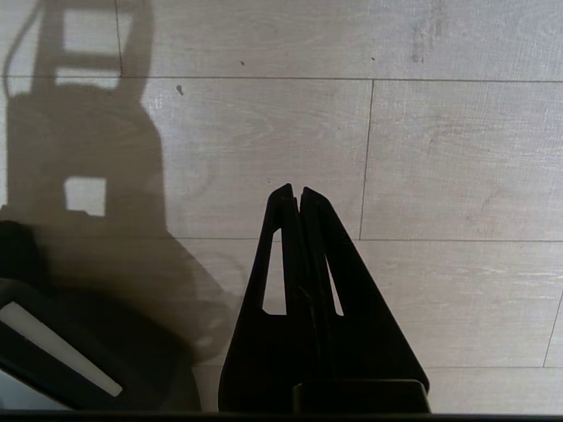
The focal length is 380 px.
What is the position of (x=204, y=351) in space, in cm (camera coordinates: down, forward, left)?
(20.1, 53.5, 11.2)

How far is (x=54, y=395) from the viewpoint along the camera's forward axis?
263 mm

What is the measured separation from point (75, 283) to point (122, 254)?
0.081 m

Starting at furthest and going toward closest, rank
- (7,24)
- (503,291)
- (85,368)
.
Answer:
(503,291)
(7,24)
(85,368)

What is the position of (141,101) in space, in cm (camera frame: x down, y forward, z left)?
(-12.8, 43.5, 16.4)

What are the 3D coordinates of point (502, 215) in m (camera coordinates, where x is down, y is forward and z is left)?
(0.006, 0.493, -0.282)

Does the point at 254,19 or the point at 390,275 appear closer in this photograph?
the point at 254,19

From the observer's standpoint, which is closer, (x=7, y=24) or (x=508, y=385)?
(x=7, y=24)

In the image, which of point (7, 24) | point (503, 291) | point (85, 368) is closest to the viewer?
point (85, 368)

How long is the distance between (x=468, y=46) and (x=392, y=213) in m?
0.208

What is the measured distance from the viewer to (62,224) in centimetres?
47.4

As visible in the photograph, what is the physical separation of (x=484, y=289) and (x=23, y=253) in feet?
1.951

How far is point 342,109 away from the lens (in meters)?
0.447

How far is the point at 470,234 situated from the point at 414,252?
7.5 centimetres

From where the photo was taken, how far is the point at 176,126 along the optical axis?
0.446 metres

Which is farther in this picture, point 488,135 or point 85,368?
point 488,135

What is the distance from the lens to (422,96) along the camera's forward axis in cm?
44.6

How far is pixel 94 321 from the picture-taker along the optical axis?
1.477 ft

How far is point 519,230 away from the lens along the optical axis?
500 millimetres

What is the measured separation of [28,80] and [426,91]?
1.509 feet

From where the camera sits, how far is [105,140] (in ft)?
1.464

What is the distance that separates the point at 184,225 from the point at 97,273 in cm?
13.8

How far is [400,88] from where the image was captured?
17.43 inches
